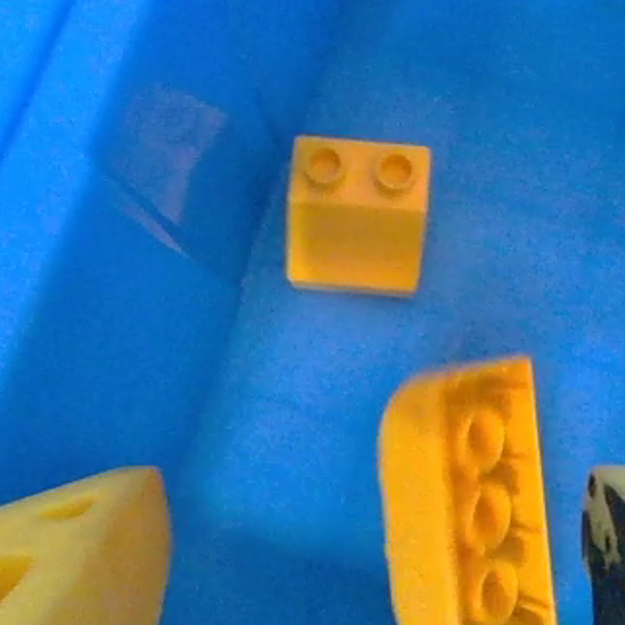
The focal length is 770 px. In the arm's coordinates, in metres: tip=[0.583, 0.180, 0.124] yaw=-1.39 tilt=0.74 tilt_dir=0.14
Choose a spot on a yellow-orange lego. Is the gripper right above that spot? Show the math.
Yellow-orange lego: at (460, 444)
Where the gripper would land: (360, 474)
Error right in the picture: about 0.020 m
Error up in the picture: about 0.007 m
Picture right, in the arm's axes = (cos(yaw), sin(yaw)) = (cos(-1.39), sin(-1.39)) = (0.180, -0.984)
Picture up, in the arm's axes = (-sin(yaw), cos(yaw)) = (0.984, 0.180)
Move = error right * picture right + error up * picture up = 0.020 * (0.180, -0.984) + 0.007 * (0.984, 0.180) = (0.010, -0.018) m
Goal = tip + move = (0.583, 0.180) + (0.010, -0.018) = (0.593, 0.162) m
Length of the move = sqrt(0.010^2 + (-0.018)^2) = 0.021 m
Lined up (within 0.02 m)? 0.021 >= 0.02, so no
